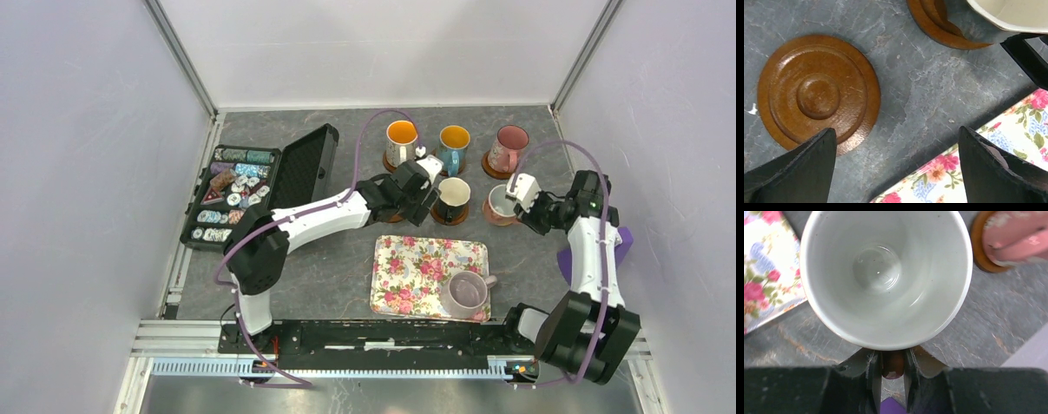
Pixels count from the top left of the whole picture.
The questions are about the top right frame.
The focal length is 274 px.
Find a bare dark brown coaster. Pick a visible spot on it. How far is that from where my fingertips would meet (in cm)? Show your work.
Where the fingertips would meet: at (896, 134), depth ≈ 14.9 cm
Bare dark brown coaster: at (819, 94), depth ≈ 24.4 cm
Forward = object depth - fingertip depth = 24.4 - 14.9 = 9.5 cm
Right of the fingertips ≈ -7.0 cm
Down from the fingertips ≈ -2.4 cm
Total distance = sqrt(forward^2 + right^2 + down^2) = sqrt(9.5^2 + (-7.0)^2 + (-2.4)^2) = 12.0 cm
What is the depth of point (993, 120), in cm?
23.0
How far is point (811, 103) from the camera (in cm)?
24.5
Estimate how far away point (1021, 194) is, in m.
0.073
